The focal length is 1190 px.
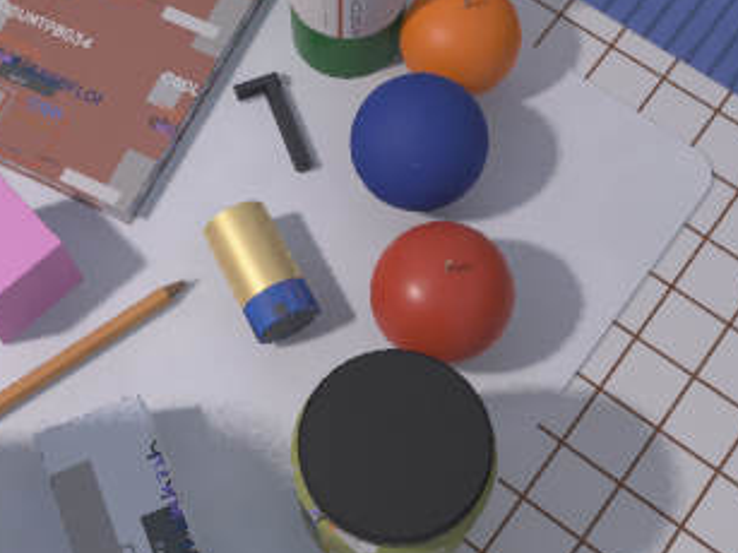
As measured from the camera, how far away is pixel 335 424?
0.45 m

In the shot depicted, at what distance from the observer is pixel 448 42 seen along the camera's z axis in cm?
57.4

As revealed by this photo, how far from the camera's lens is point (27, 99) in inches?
23.67

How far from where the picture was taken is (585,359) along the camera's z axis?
57.6 cm

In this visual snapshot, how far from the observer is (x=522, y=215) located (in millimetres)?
599

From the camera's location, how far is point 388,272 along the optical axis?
0.53 metres

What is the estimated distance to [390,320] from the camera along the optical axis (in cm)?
53.1

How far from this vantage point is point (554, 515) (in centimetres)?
55.0
